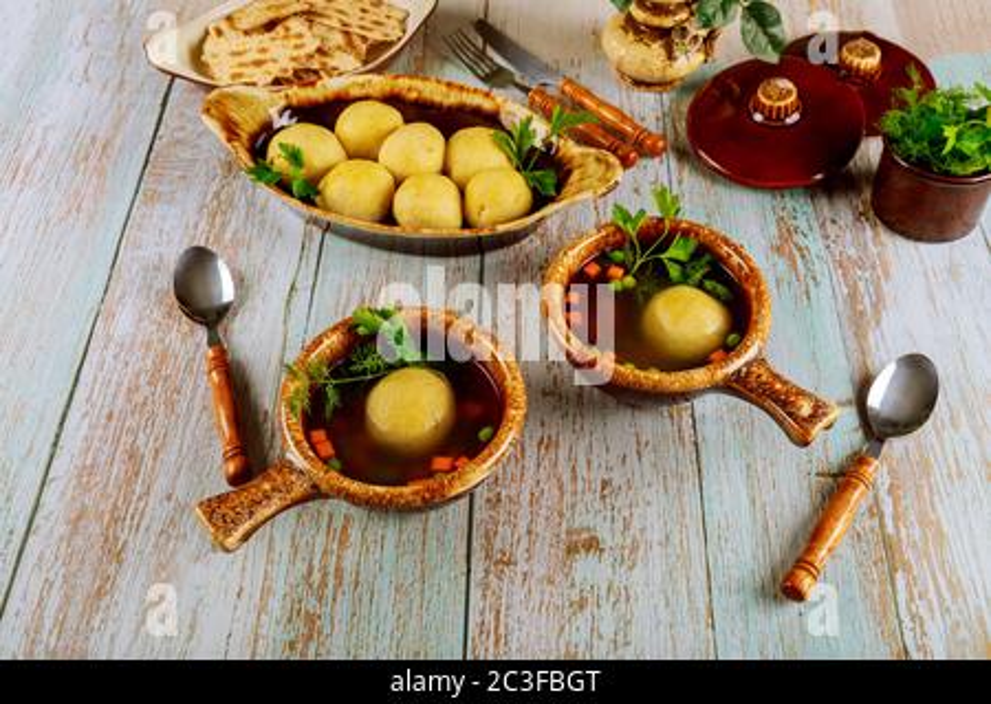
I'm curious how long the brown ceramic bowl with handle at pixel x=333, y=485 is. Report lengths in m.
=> 0.205 m
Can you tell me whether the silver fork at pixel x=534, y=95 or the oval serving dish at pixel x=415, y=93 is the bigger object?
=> The oval serving dish
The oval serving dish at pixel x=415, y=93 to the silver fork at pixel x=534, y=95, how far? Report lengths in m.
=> 0.105 m
